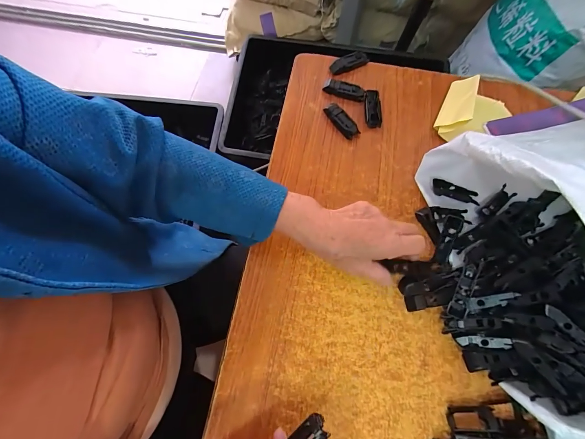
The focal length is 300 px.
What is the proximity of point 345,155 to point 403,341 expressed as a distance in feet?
0.840

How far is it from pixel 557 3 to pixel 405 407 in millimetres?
765

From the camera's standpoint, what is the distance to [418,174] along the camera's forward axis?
1.300 feet

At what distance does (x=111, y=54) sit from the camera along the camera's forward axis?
1314 mm

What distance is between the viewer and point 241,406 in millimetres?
316

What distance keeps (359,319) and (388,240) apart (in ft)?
0.348

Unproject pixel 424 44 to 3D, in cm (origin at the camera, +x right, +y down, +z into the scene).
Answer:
(50.2, -66.5, 112.7)

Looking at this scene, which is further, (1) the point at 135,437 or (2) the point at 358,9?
(2) the point at 358,9

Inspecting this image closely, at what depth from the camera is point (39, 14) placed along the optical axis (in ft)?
4.492

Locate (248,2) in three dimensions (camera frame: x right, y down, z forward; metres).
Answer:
(-0.169, -0.835, 1.140)

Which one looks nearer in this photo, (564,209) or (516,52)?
(564,209)

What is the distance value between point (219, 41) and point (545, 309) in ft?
4.569

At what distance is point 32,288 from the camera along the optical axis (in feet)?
0.544

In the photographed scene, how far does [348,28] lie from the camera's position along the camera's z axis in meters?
1.145

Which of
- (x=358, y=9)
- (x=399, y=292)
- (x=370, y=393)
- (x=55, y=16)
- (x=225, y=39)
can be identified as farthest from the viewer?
(x=55, y=16)

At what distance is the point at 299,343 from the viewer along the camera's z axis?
1.121 ft

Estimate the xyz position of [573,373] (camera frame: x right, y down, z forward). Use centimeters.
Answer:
(28.4, 15.5, 29.9)

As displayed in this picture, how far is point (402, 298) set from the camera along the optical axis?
0.361 meters

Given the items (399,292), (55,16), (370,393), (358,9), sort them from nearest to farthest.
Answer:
(370,393)
(399,292)
(358,9)
(55,16)

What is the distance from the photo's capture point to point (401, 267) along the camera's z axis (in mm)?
369

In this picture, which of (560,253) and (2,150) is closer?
(2,150)

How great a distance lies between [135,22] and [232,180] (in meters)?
1.522

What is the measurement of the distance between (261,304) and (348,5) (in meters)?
1.162
